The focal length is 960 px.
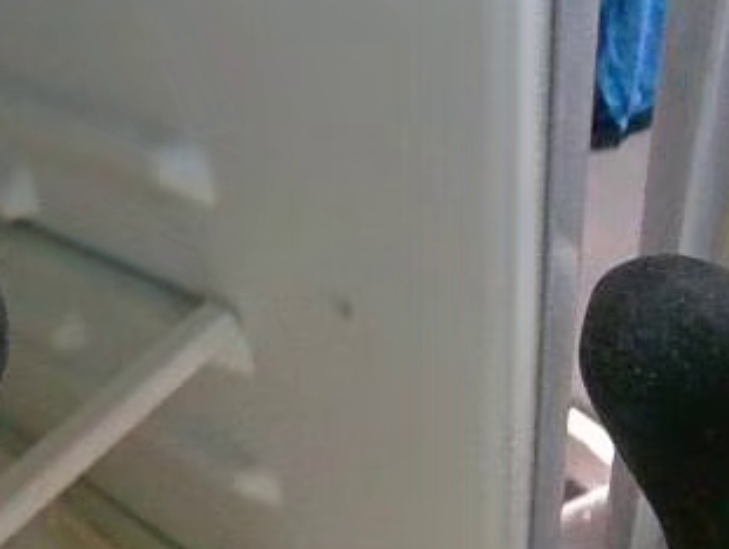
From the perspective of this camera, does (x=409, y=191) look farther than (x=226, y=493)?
No

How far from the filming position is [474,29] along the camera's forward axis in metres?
0.15

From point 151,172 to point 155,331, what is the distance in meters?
0.06

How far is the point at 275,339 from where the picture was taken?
0.24 m

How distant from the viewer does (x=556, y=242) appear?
0.18 meters

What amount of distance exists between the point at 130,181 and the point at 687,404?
0.17 m

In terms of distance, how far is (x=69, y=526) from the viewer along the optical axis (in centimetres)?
39.3

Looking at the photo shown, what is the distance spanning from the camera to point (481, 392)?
213 millimetres

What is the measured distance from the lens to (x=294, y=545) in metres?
0.30

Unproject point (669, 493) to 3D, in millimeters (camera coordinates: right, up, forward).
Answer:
(27, -20, 89)

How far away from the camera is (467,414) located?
0.22 meters

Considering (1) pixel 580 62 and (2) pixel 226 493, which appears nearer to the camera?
(1) pixel 580 62

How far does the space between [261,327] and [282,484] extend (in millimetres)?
66

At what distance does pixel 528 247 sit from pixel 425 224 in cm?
2.0

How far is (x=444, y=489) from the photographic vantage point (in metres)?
0.24

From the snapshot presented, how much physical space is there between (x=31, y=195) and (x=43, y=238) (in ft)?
0.05

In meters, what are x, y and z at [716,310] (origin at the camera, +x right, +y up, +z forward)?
(0.030, -0.003, 0.086)

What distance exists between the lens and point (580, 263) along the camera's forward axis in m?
0.19

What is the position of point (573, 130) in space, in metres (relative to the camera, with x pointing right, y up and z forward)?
(0.035, 0.025, 0.166)

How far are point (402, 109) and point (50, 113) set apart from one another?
0.347 feet
